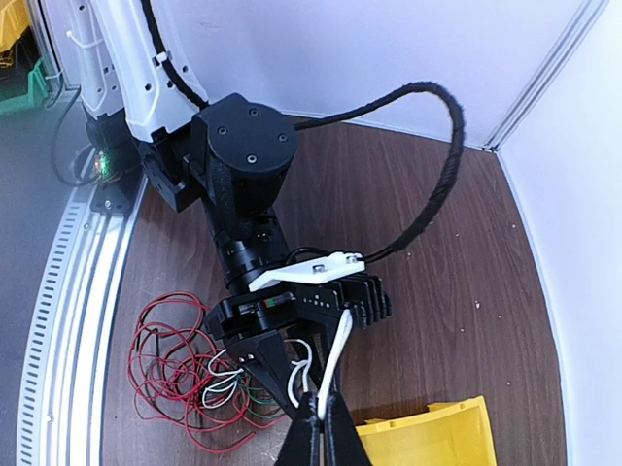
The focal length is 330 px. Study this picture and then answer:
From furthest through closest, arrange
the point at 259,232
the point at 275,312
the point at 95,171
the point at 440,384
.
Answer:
the point at 95,171, the point at 440,384, the point at 259,232, the point at 275,312

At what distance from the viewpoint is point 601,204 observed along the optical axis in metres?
0.423

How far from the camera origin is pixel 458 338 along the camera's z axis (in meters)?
0.439

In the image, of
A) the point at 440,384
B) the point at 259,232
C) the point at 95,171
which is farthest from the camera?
the point at 95,171

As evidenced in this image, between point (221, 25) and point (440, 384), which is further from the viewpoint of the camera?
point (221, 25)

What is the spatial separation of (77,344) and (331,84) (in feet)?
1.996

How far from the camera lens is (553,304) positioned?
507mm

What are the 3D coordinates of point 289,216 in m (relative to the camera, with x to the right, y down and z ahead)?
(-0.039, -0.022, 0.485)

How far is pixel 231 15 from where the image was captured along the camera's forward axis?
460mm

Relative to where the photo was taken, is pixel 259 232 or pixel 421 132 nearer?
pixel 259 232

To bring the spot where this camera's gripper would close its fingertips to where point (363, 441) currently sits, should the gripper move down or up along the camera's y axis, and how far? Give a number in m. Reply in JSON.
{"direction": "down", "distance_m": 0.202}

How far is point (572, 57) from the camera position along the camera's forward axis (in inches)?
17.89

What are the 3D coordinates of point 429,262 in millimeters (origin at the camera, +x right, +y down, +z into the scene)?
(177, 49, 494)

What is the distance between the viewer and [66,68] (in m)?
0.490

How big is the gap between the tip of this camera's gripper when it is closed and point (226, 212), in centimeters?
16.0

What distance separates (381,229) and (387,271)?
2.79 inches

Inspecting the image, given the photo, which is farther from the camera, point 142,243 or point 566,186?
point 566,186

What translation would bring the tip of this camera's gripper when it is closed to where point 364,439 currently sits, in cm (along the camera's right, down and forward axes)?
(5.9, 20.0, 25.3)

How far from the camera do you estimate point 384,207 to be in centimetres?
53.0

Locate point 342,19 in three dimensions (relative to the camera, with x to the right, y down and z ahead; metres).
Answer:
(0.045, -0.356, 0.478)

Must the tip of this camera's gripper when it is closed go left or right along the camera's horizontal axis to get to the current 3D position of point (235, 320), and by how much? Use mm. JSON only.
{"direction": "left", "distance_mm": 56}

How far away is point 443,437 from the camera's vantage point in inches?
14.09

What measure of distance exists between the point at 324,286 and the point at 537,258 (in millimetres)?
586

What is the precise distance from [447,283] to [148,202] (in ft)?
1.548

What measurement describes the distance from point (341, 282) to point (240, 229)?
10.0cm

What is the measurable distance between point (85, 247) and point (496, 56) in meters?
0.786

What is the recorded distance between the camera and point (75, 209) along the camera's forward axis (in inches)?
16.25
